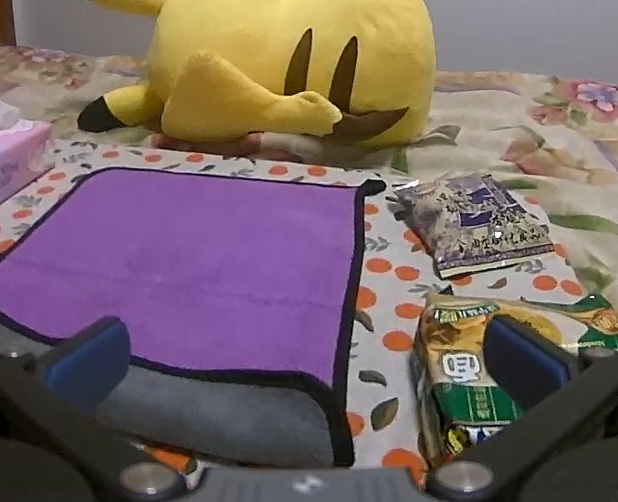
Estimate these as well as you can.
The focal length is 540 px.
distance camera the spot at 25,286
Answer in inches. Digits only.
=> 14.7
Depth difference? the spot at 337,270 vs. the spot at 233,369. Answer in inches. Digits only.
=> 4.4
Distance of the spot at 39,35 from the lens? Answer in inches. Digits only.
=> 70.0
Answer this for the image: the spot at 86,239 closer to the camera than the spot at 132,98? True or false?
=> True.
